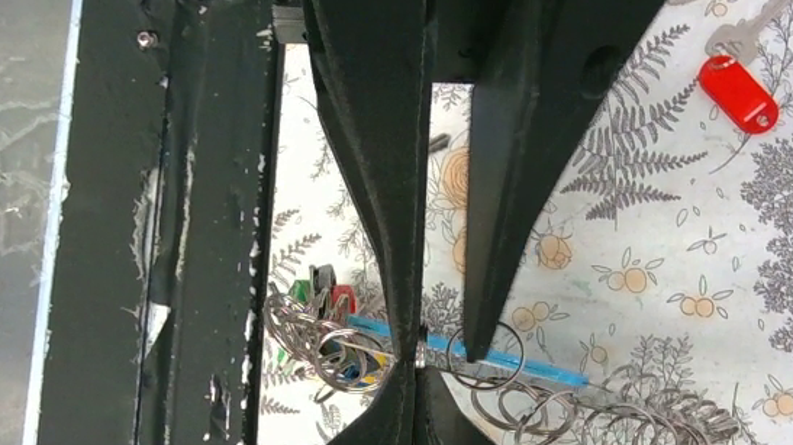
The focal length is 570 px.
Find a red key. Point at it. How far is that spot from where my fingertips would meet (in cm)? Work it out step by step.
Where the fingertips would meet: at (417, 379), depth ≈ 14.9 cm
Red key: at (731, 87), depth ≈ 29.2 cm
Forward = object depth − fingertip depth = 29.2 − 14.9 = 14.3 cm
Right of the fingertips ≈ 16.3 cm
Down from the fingertips ≈ -13.3 cm
Total distance = √(forward² + right² + down²) = √(14.3² + 16.3² + (-13.3)²) = 25.4 cm
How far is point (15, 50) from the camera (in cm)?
34.0
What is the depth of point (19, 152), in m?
0.331
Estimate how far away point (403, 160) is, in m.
0.110
